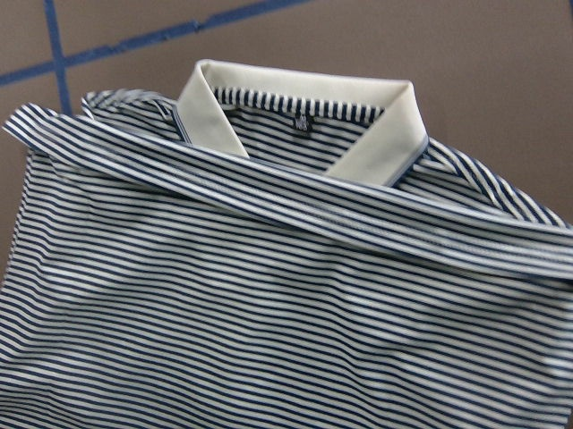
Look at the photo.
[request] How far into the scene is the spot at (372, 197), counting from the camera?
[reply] 11.5 inches
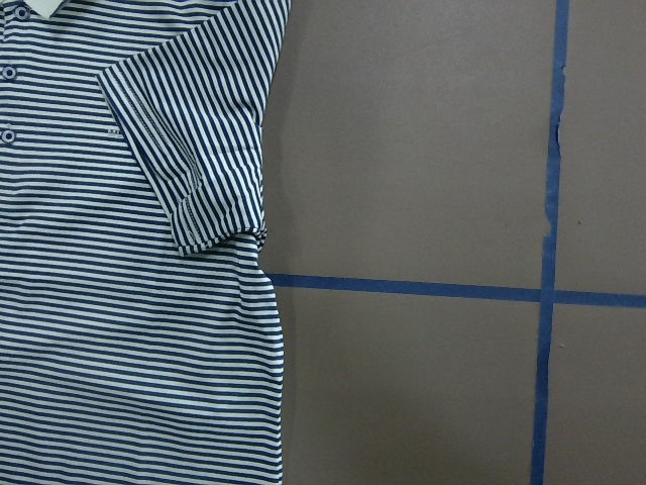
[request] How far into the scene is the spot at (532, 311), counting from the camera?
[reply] 14.0 inches
